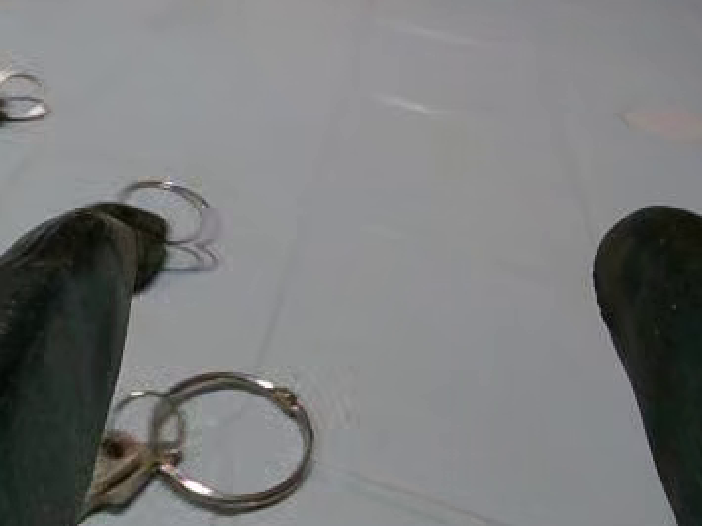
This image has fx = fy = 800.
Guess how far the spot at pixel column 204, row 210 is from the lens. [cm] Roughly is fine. The depth is 29 cm.
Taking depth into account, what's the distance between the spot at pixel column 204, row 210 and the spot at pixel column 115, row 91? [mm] Somewhere around 106 mm.
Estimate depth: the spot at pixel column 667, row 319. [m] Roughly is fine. It's about 0.09 m away.
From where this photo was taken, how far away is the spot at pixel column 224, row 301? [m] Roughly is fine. Maybe 0.25 m.
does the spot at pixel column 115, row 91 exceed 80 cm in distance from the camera No.
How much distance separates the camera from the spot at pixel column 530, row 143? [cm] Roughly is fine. 38 cm.
